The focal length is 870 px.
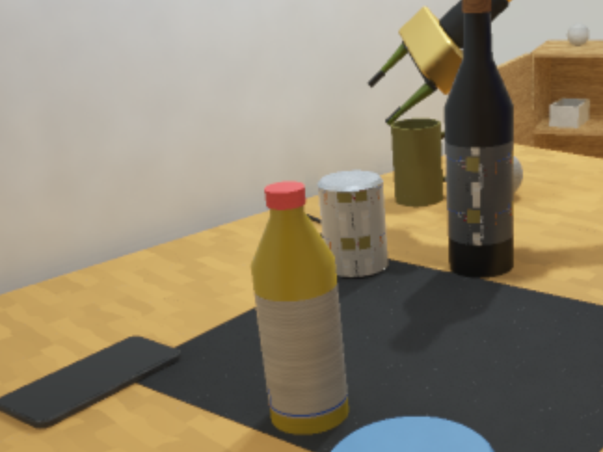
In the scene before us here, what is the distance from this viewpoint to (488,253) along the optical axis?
0.958 metres

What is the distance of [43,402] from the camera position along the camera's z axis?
0.781 m

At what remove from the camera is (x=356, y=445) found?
1.365 ft

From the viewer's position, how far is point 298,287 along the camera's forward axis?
656 mm

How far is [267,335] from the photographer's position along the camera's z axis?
2.236 feet

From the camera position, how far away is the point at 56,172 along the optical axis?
1100 mm

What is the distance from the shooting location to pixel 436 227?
114.7 cm

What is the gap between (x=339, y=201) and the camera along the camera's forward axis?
3.185ft

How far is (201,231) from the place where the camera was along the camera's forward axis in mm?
1219
